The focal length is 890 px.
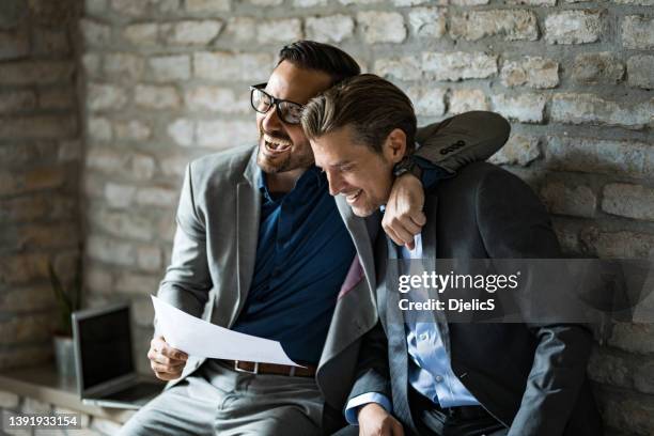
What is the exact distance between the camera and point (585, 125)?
259 centimetres

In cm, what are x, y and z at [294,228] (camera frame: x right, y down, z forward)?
(-10, 3, 277)

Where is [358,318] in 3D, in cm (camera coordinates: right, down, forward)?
(9, 30, 268)

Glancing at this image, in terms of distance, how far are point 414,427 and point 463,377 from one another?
0.81 ft

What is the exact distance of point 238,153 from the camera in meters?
2.88

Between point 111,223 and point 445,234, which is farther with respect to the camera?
point 111,223

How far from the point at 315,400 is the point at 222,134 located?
125 cm

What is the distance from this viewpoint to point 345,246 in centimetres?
275

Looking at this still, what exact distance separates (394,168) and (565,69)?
629 mm

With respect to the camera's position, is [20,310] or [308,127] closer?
[308,127]

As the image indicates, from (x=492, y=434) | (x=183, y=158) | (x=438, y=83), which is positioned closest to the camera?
(x=492, y=434)

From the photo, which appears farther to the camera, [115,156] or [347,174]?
[115,156]

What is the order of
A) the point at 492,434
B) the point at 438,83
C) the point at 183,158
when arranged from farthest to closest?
the point at 183,158 → the point at 438,83 → the point at 492,434

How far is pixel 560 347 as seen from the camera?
2.20 meters

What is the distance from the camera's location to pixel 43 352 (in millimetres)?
3973

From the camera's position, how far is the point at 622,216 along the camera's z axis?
254cm

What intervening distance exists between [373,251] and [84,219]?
1877 millimetres

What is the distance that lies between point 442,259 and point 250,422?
0.79 m

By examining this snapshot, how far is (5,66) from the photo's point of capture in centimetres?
372

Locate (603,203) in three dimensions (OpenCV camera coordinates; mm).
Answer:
(797, -42, 2570)

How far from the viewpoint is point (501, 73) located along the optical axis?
2748 millimetres

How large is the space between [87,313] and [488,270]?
1.76 meters

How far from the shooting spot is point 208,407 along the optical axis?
9.05ft
